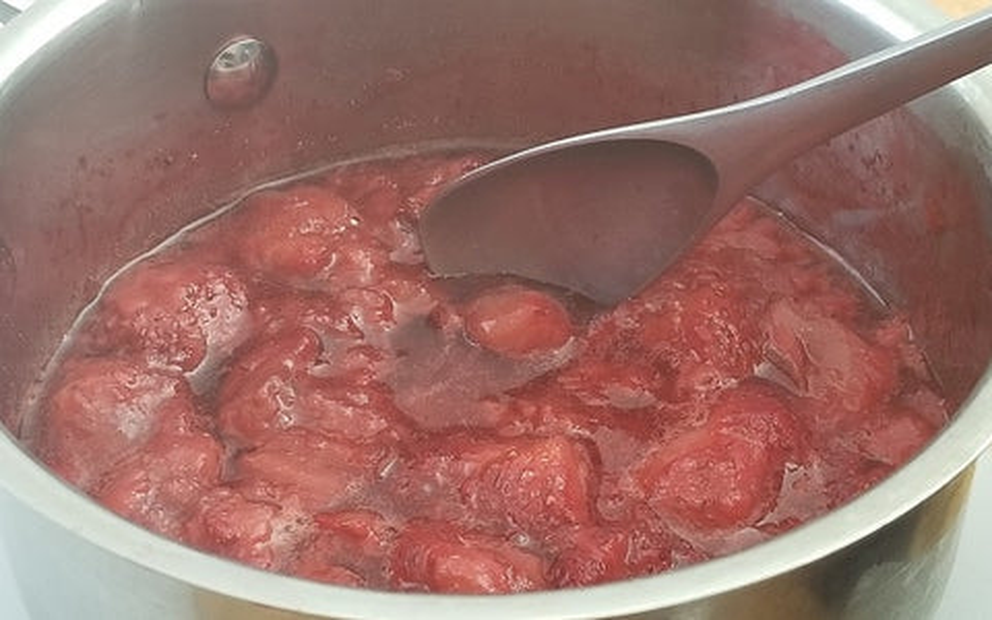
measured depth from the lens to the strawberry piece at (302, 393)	47 cm
